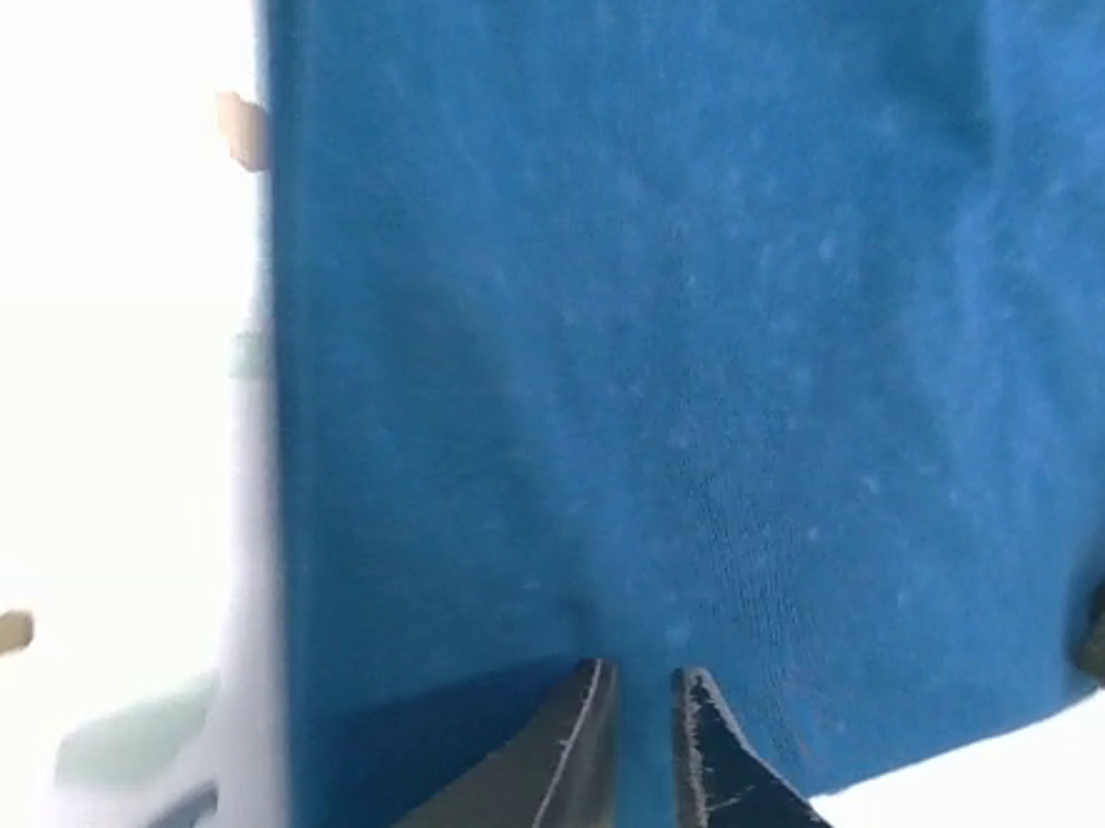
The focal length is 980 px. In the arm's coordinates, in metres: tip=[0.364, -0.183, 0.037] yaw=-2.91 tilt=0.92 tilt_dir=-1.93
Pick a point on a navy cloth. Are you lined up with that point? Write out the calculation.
Navy cloth: pixel (726, 256)
Spot straight below the gripper: (573, 658)
Error right in the image ≈ 0.029 m
Error up in the image ≈ 0.068 m
Image right, in the arm's axes = (cos(yaw), sin(yaw)) = (cos(-2.91), sin(-2.91)) = (-0.973, -0.230)
Image up, in the arm's axes = (-sin(yaw), cos(yaw)) = (0.230, -0.973)
Move = error right × image right + error up × image up = 0.029 × (-0.973, -0.230) + 0.068 × (0.230, -0.973) = (-0.013, -0.073) m
Goal = tip + move = (0.364, -0.183) + (-0.013, -0.073) = (0.351, -0.256) m
Distance to move = √((-0.013)² + (-0.073)²) = 0.074 m
Lined up (within 0.02 m)? 0.074 ≥ 0.02, so no
